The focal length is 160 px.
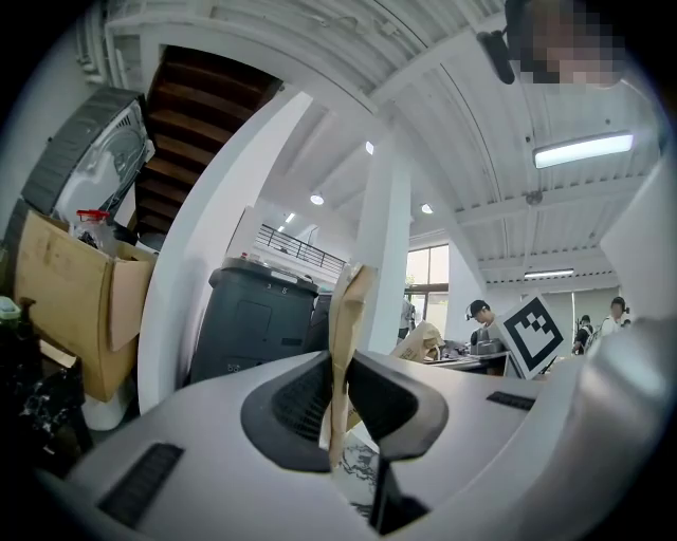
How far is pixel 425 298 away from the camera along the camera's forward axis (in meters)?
5.467

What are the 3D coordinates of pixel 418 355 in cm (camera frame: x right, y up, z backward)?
(9.7, -10.0, -16.7)

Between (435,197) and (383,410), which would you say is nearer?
(383,410)

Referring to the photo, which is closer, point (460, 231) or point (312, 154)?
point (460, 231)

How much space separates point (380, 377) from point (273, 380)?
0.171 feet

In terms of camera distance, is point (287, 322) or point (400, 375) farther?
point (287, 322)

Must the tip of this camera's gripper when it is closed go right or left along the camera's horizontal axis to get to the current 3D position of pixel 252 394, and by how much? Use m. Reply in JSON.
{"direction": "left", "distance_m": 0.043}

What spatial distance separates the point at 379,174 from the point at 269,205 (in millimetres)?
5598

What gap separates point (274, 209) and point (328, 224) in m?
2.227

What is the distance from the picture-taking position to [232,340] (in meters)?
0.582

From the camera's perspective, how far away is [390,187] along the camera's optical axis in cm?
84.0

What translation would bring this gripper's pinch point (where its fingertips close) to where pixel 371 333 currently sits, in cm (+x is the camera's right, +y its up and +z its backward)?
(13.8, -20.5, -53.0)

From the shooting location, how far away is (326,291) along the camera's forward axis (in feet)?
4.268

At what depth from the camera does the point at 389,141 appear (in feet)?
3.360

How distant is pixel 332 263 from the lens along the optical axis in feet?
22.838

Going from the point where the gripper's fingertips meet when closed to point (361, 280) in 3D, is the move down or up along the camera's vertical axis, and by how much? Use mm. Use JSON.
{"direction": "up", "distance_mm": 48}

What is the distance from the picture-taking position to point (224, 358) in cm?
55.1

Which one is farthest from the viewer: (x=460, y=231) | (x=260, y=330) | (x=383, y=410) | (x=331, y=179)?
(x=331, y=179)

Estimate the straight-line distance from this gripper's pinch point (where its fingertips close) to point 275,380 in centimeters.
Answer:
5.9

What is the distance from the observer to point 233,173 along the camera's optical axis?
0.625 metres

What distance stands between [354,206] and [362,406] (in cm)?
645.0

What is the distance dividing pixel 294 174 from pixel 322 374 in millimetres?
6274

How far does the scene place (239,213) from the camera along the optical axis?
1.508 metres

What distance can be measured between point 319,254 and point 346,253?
4.035 feet

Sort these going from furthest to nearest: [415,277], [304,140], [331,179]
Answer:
1. [415,277]
2. [331,179]
3. [304,140]

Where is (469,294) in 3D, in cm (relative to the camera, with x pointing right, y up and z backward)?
(410.0, -69.0, -412.5)

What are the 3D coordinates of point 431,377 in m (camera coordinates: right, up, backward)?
(0.044, -0.050, -0.061)
